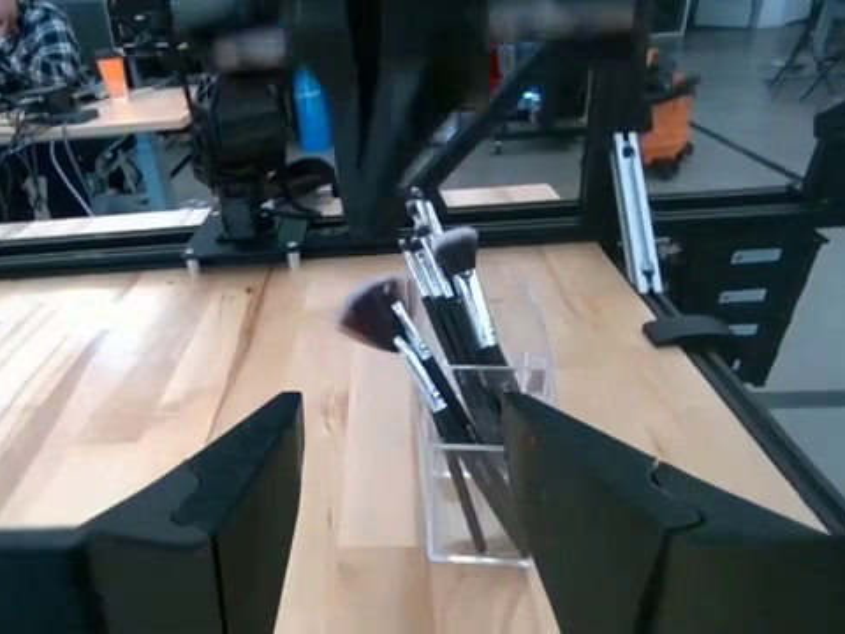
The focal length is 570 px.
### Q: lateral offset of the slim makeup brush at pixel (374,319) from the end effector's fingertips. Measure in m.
left: 0.001

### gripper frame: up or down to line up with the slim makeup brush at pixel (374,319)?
down

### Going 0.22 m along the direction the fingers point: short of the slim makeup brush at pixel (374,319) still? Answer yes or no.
No.

